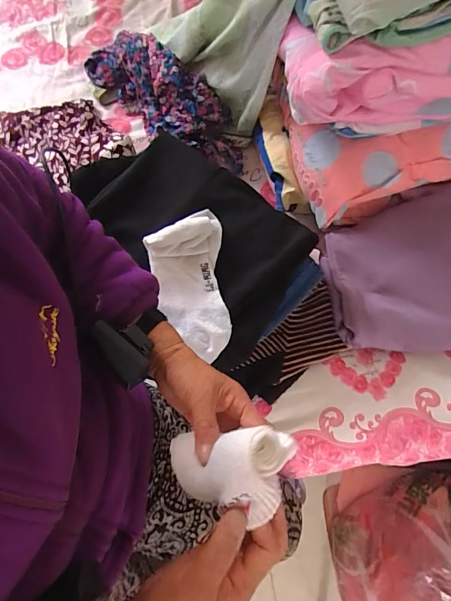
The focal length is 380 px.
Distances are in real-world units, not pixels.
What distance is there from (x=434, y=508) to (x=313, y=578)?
565mm

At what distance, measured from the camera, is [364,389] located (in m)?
0.601

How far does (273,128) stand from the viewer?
2.293 feet

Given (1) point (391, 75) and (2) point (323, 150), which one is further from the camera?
(2) point (323, 150)

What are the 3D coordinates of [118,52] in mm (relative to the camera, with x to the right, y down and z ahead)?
(-209, -478, 735)

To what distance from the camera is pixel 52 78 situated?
0.824 m

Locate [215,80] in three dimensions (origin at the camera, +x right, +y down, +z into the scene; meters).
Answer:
(-0.021, -0.396, 0.693)

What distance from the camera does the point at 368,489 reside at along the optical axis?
76.9cm

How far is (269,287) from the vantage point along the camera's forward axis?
535 millimetres

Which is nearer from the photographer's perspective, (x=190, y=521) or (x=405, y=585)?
(x=190, y=521)

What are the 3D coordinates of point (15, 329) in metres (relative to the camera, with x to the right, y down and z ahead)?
(-0.140, 0.020, 0.244)

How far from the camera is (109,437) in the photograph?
0.383 metres

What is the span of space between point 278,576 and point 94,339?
1.111 meters

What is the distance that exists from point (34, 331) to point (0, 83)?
2.765ft

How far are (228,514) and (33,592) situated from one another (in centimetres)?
16.9

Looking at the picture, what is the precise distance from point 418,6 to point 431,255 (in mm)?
326

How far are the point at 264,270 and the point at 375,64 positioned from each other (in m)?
0.278

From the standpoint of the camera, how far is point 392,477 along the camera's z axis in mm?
779

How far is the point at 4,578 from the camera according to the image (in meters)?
0.228

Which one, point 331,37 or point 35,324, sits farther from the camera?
point 331,37

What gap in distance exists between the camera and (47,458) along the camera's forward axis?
246 mm

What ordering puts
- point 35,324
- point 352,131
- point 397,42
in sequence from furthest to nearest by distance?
point 352,131
point 397,42
point 35,324

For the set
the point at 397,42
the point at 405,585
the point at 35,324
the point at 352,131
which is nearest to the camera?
the point at 35,324
